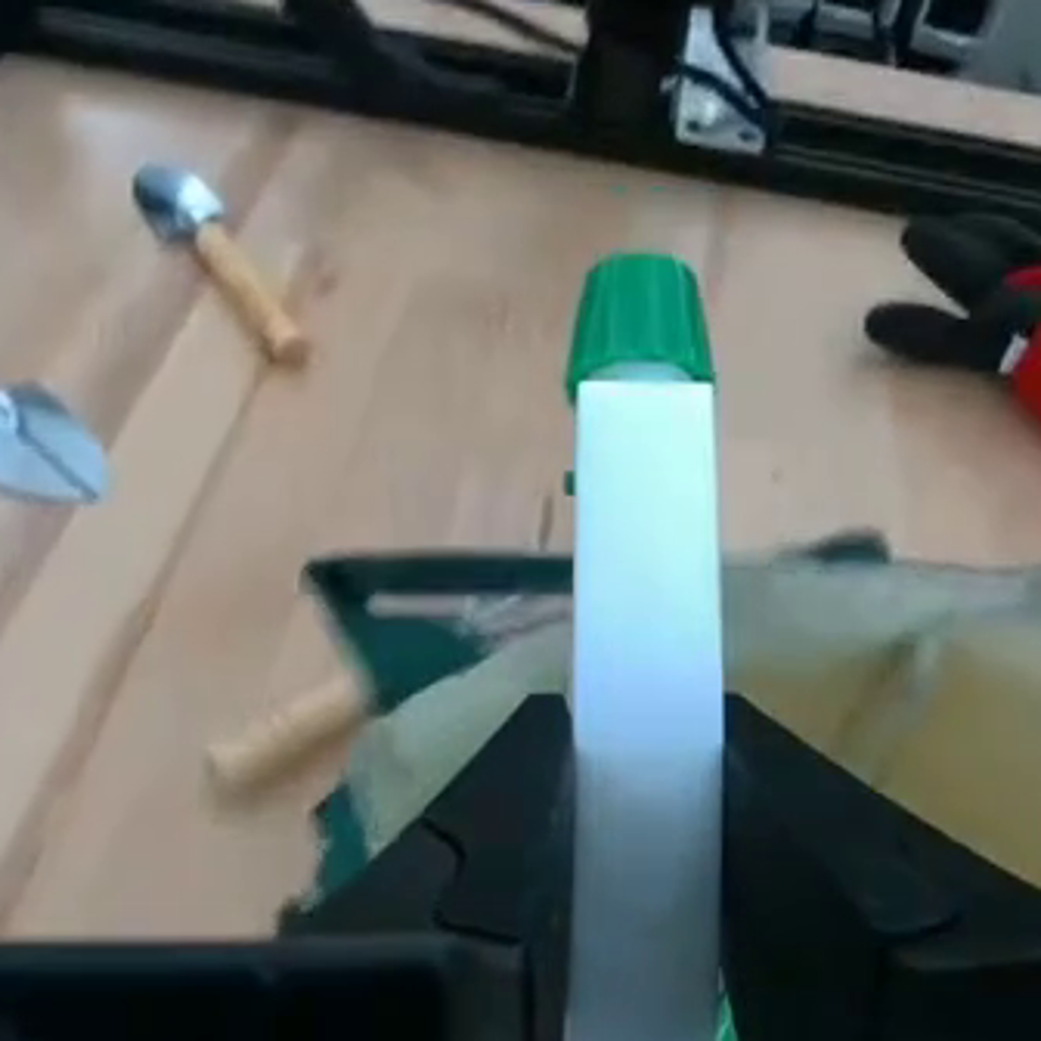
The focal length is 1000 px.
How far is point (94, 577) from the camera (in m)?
0.369
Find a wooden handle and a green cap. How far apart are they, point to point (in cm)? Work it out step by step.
Wooden handle: at (286, 345), depth ≈ 44.2 cm
Green cap: at (636, 326), depth ≈ 11.3 cm
Offset across the image ≈ 13.7 cm
Depth offset = 44.2 - 11.3 = 32.9 cm
Straight-line distance = sqrt(offset across the image^2 + depth offset^2) = sqrt(13.7^2 + 32.9^2) = 35.6 cm
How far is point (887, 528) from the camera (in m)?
0.423
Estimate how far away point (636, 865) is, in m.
0.092
